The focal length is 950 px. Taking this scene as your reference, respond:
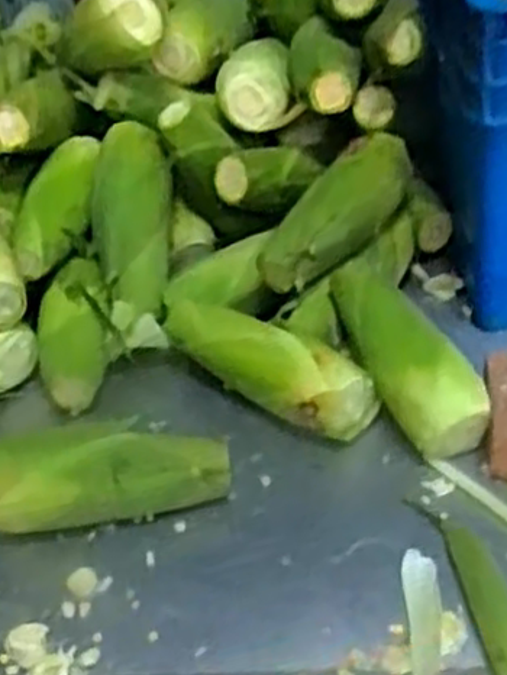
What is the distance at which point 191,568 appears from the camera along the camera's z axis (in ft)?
2.357

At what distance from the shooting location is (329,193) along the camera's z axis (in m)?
0.877

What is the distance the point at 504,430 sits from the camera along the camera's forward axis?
0.740 metres

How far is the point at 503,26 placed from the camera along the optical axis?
720 millimetres

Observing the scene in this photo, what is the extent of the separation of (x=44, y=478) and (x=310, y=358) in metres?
0.236

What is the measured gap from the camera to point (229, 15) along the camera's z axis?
104.2cm

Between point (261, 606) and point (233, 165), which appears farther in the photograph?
point (233, 165)

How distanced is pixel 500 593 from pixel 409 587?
64 millimetres

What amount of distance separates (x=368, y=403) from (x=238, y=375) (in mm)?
113

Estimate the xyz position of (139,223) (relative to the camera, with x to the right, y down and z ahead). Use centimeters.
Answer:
(-11.2, -10.9, 95.5)

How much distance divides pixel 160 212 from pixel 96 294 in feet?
0.392

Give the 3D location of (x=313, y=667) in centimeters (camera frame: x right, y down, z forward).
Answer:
(4.1, 22.5, 62.3)

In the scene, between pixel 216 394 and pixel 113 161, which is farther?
pixel 113 161

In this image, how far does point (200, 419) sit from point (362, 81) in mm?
337

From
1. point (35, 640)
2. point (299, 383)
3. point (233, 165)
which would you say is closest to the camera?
point (35, 640)

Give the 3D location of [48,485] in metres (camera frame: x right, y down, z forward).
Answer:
(-0.151, 0.110, 0.688)

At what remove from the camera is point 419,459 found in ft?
2.499

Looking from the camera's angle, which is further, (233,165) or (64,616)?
(233,165)

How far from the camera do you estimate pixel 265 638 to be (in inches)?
25.57

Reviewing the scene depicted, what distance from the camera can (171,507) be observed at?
739 millimetres

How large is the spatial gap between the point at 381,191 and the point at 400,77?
99 mm

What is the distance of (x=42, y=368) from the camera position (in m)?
0.859

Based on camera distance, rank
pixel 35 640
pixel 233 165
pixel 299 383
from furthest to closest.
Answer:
pixel 233 165, pixel 299 383, pixel 35 640
